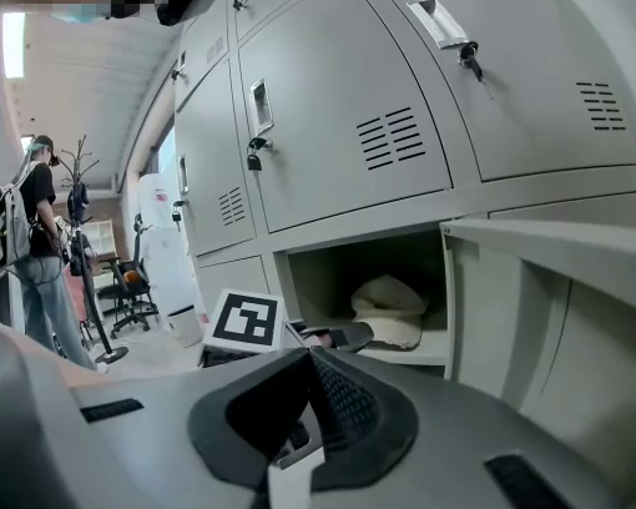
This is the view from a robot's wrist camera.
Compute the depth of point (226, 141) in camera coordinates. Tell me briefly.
30.3 cm from the camera.
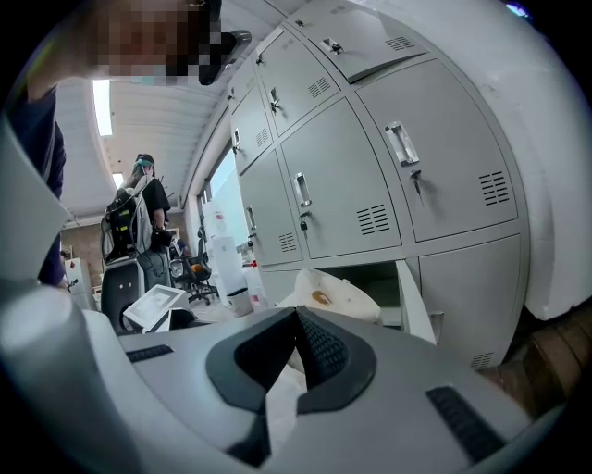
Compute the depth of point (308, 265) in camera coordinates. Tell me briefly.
43.6 cm from the camera.
